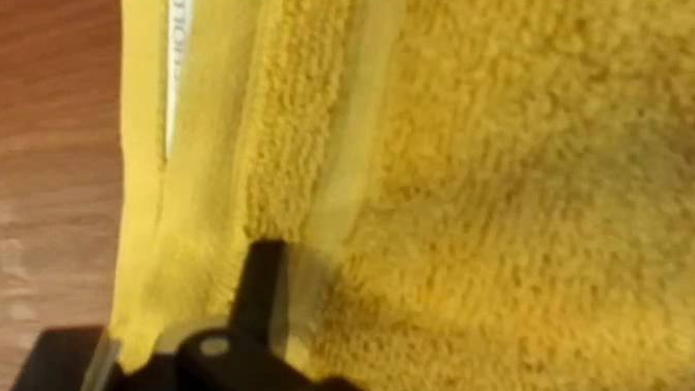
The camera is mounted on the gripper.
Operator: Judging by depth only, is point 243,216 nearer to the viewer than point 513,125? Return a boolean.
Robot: False
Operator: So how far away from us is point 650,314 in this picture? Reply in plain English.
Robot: Along the camera's viewing axis, point 650,314 is 13.5 cm out.
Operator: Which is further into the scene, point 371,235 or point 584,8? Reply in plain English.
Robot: Of point 371,235 and point 584,8, the one sitting further away is point 371,235.
